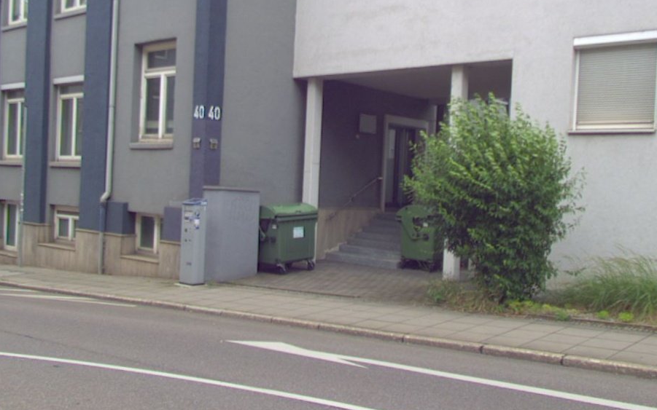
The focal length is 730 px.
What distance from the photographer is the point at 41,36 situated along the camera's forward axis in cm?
1917

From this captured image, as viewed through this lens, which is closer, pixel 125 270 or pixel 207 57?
pixel 207 57

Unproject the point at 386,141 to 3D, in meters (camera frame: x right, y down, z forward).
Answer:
(1.58, -1.68, 19.91)

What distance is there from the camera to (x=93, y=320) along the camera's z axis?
10.8m

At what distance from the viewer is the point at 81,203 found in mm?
17861

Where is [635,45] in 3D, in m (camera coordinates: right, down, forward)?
(5.11, -2.58, 12.17)

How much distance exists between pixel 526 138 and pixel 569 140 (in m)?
2.26

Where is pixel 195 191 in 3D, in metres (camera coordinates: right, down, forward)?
(-2.77, -0.28, 15.03)

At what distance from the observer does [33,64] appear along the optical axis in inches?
764

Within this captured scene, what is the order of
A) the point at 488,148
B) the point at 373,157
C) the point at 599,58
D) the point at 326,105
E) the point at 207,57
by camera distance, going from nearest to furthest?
the point at 488,148 < the point at 599,58 < the point at 207,57 < the point at 326,105 < the point at 373,157

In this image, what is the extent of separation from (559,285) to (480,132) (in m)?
3.32

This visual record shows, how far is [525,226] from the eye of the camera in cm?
1054

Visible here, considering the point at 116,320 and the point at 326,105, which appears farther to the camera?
the point at 326,105

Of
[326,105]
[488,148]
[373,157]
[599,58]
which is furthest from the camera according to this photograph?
[373,157]

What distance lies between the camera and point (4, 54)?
2079cm

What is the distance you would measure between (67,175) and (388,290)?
379 inches

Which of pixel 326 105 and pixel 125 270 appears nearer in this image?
pixel 125 270

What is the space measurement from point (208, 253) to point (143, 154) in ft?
10.5

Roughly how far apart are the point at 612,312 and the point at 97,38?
42.9ft

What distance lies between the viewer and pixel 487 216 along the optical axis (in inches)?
422

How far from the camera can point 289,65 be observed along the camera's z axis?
55.3 ft

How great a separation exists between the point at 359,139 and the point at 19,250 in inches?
375

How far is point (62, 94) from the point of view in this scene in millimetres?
19276
